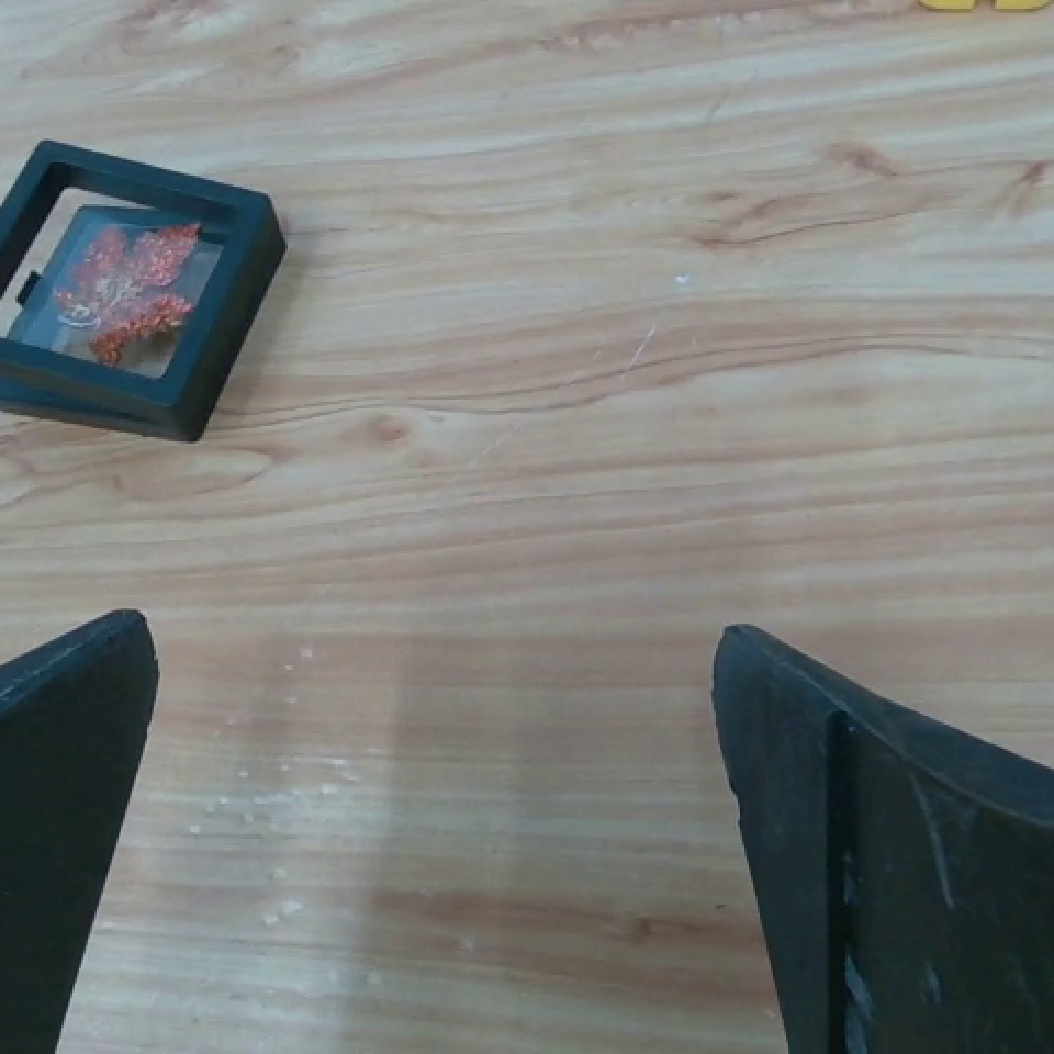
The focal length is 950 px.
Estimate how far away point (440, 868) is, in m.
0.19
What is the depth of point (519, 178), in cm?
26.5
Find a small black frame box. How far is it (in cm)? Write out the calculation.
Position in the image: (113, 356)
Edges: (49, 417), (161, 169)
Apparent size = √((161 - 49)² + (417 - 169)²) = 272 px
True size ≈ 7.4 cm
Depth = focal length × true size / apparent size = 950 × 7.4 / 272 = 25.8 cm
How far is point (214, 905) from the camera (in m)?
0.19
